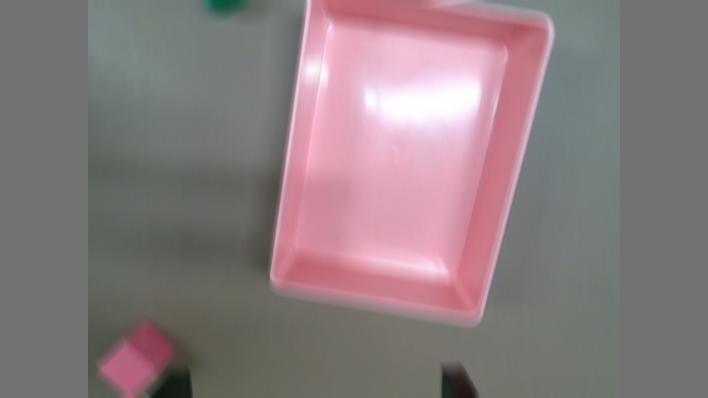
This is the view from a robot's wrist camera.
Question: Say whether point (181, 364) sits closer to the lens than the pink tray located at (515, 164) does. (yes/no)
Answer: no

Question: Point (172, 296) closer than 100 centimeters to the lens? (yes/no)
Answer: yes

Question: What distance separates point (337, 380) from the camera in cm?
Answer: ~59.8 centimeters

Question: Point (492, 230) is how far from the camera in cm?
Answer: ~48.0 centimeters

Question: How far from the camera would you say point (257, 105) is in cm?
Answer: ~53.4 centimeters

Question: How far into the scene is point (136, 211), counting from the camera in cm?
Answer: ~56.0 centimeters

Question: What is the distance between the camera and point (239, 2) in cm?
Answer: ~50.3 centimeters

